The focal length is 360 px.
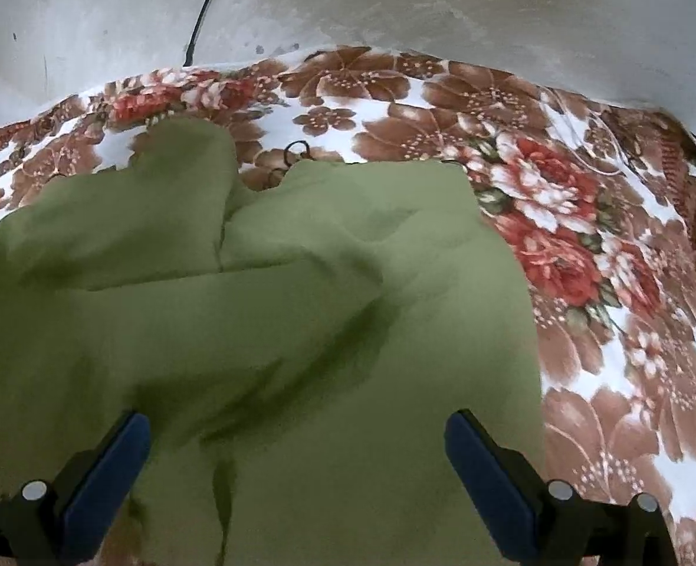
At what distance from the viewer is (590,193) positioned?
0.447 metres

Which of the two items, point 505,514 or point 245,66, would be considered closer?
point 505,514

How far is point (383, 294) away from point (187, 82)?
1.840 ft

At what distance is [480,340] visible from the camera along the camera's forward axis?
22.7cm

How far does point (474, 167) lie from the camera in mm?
448

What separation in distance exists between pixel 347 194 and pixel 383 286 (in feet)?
0.349

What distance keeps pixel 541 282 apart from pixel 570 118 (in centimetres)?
37.5

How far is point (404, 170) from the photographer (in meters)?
0.345

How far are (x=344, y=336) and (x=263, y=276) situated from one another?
5.6cm

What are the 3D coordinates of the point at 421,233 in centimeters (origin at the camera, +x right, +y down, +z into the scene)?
(5.6, -3.8, 27.0)

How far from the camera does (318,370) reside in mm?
184

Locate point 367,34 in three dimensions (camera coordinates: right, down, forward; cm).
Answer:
(4.9, -43.0, 52.1)

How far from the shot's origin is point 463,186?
35.5 cm

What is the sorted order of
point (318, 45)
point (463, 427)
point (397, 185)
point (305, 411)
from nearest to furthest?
point (463, 427) < point (305, 411) < point (397, 185) < point (318, 45)

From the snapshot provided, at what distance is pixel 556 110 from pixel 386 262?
0.514m

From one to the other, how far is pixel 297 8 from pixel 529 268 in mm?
539

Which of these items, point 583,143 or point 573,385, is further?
point 583,143

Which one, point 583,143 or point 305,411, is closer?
point 305,411

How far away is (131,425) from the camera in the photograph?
0.087 m

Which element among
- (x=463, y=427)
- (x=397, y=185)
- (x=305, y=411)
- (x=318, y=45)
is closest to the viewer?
(x=463, y=427)

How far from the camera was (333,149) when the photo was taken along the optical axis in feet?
1.491

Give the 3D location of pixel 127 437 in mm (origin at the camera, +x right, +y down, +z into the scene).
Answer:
(-63, 45, 84)

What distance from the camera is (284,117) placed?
1.609 feet
